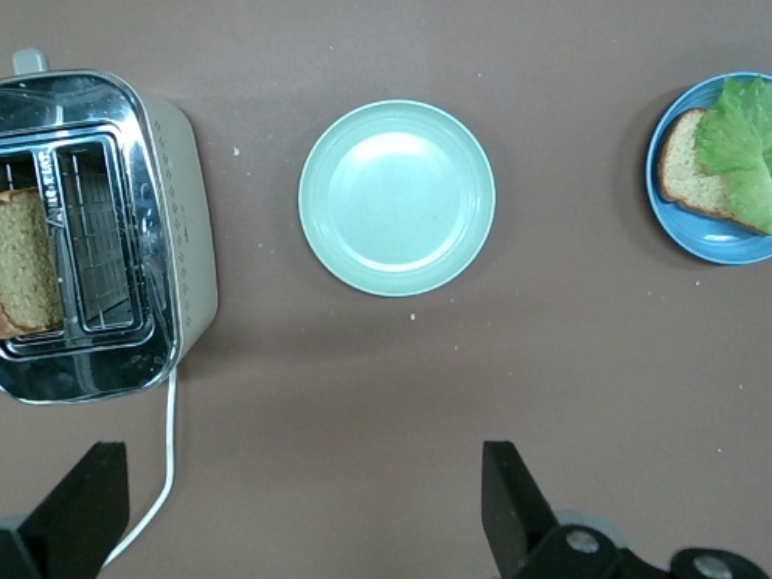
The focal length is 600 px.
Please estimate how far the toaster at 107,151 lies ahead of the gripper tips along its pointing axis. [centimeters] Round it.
28 centimeters
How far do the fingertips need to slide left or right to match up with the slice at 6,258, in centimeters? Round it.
left by 23 centimeters
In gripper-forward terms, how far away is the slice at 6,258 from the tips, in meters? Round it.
0.25 meters
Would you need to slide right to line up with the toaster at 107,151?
no
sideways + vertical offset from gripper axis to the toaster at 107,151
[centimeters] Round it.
left by 16 centimeters, up by 9 centimeters
